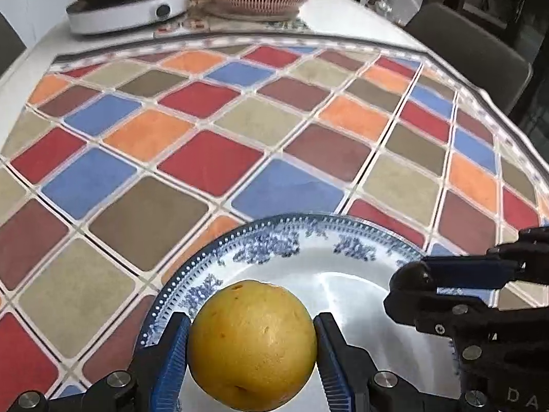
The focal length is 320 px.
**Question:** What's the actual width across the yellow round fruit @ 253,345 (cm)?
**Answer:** about 4.3 cm

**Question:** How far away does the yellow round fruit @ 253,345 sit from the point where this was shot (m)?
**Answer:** about 0.091 m

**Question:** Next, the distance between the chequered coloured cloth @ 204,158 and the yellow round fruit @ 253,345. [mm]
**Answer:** about 200 mm

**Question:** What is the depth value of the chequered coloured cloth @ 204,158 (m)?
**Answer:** about 0.259 m

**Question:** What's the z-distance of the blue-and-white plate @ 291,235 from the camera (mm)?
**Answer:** about 205 mm

